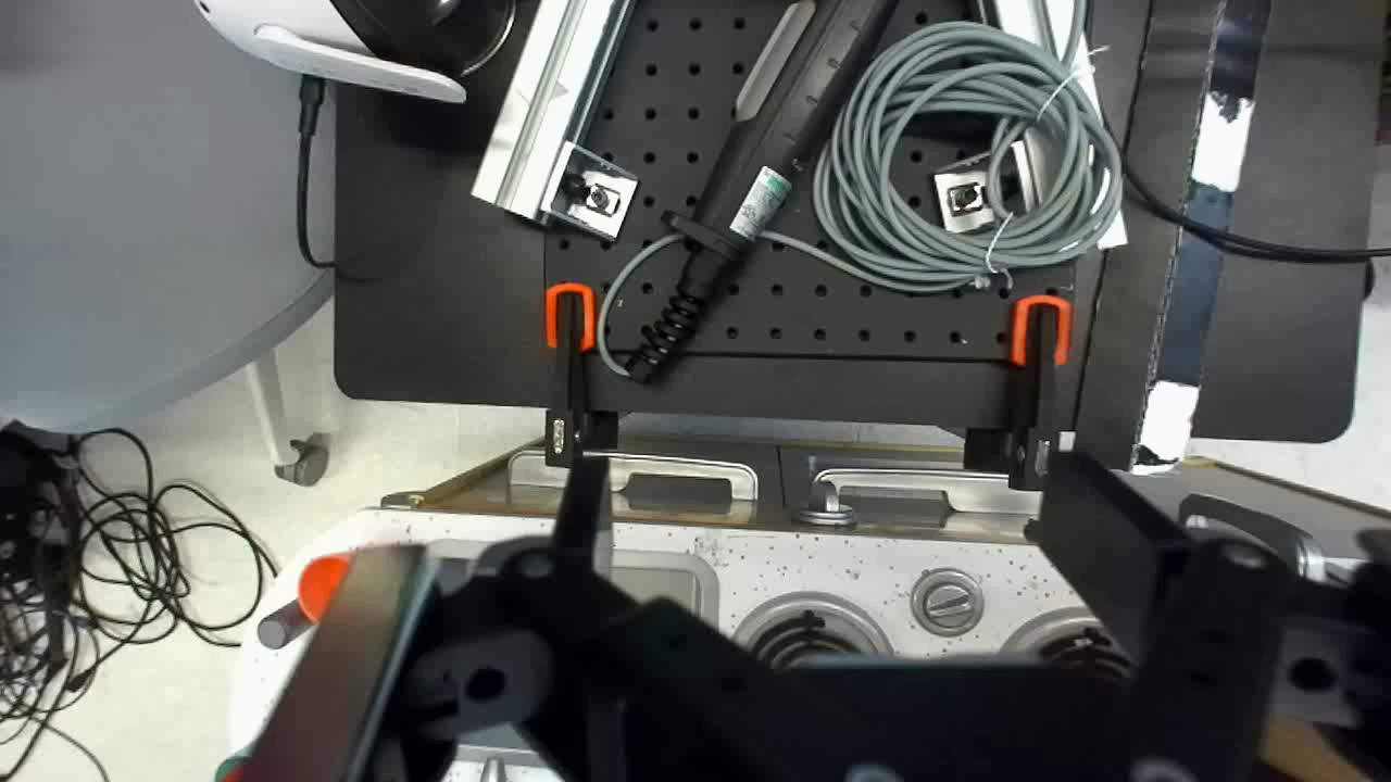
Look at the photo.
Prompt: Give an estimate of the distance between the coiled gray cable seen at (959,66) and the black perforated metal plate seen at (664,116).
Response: Straight line: 6.4 inches.

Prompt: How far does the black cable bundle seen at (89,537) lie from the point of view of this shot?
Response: It's about 50.6 inches away.

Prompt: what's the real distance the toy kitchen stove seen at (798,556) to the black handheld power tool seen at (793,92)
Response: approx 13.9 inches

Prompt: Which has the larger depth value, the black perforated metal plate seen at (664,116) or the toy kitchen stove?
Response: It's the toy kitchen stove.

